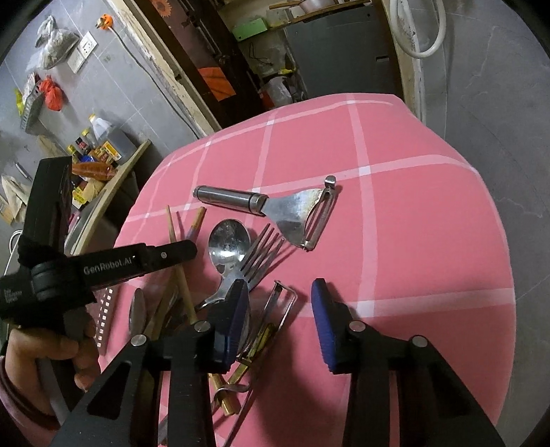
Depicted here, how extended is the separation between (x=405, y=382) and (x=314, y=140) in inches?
7.90

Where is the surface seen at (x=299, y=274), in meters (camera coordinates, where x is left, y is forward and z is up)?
(-0.015, 0.131, -0.031)

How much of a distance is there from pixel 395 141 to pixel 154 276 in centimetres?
27.1

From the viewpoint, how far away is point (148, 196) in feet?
1.065

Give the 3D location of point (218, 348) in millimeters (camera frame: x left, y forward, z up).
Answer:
(21, 68, -46)

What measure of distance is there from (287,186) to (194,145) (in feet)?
0.725

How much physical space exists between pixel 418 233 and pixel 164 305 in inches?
7.79

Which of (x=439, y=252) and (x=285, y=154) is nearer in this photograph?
(x=439, y=252)

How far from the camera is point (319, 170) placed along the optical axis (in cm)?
17.6

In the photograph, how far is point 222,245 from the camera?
163 millimetres

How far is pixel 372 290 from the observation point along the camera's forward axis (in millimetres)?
100

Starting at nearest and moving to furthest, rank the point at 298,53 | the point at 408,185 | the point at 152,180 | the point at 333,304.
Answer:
the point at 333,304 < the point at 408,185 < the point at 152,180 < the point at 298,53

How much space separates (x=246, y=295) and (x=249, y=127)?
0.224 m

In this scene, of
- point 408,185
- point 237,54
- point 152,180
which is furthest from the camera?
point 237,54

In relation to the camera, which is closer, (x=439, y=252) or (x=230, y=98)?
(x=439, y=252)

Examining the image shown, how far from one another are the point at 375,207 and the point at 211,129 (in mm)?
706

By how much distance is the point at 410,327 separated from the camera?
7.9 centimetres

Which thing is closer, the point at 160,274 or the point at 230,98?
the point at 160,274

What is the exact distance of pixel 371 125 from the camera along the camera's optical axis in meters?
0.174

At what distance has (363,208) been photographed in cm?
13.6

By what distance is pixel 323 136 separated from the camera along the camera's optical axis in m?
0.195

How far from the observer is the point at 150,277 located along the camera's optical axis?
207 mm

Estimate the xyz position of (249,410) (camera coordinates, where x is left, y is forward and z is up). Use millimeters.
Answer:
(15, 89, -107)
